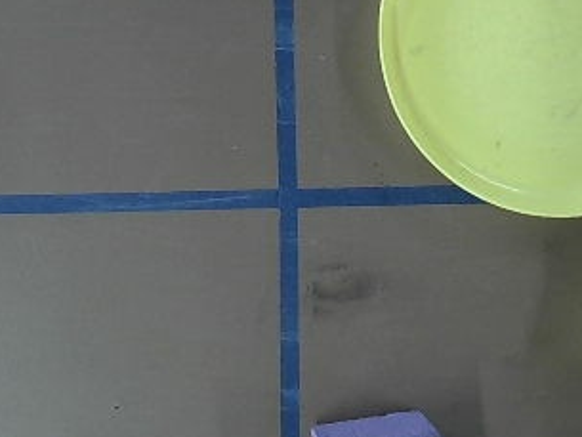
At what distance from the camera does point (332,14) appear in centimeters?
Approx. 46.1 centimeters
At what distance from the camera does point (357,291) appear in centimeters?
Approx. 46.2 centimeters
At what distance from the camera does point (4,207) appear in centimeters?
Approx. 45.2 centimeters
At what distance from the camera does point (100,409) appear in centimeters?
Approx. 45.5 centimeters
At what distance from the camera does point (151,430) appear in centimeters?
Approx. 45.7 centimeters
At what distance from the camera does point (296,361) appear in centimeters?
Approx. 46.1 centimeters
